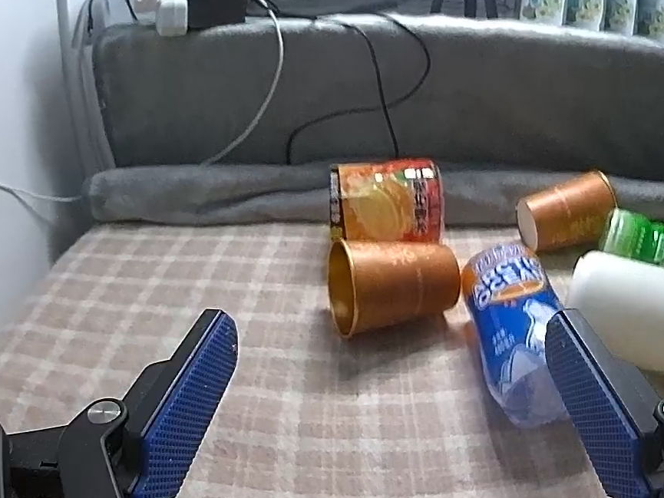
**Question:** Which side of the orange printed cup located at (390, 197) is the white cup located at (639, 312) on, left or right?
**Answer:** Right.

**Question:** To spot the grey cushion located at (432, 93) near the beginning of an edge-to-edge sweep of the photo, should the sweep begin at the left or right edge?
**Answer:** Right.

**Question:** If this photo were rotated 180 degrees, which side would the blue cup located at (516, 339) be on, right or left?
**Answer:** Left.

